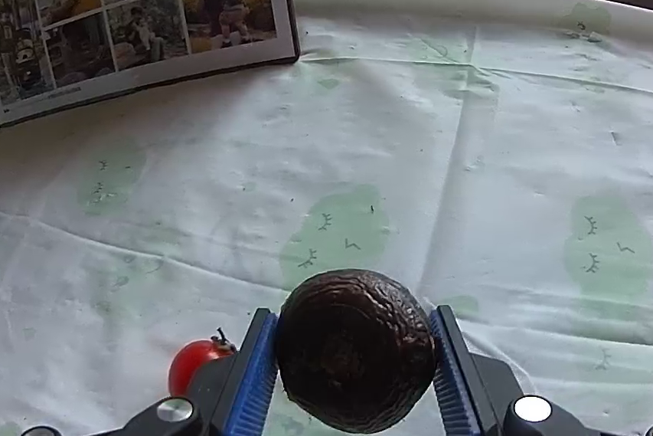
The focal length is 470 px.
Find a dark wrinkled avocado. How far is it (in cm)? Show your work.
Pixel: (350, 345)
Edges: (288, 298), (420, 397)
Size in the image = √((420 - 288)² + (397 - 298)²) = 165 px
Physical size ≈ 3.9 cm
Depth = focal length × physical size / size in the image = 470 × 3.9 / 165 = 11.1 cm
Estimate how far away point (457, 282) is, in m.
0.18
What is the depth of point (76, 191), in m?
0.26
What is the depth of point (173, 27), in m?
0.32
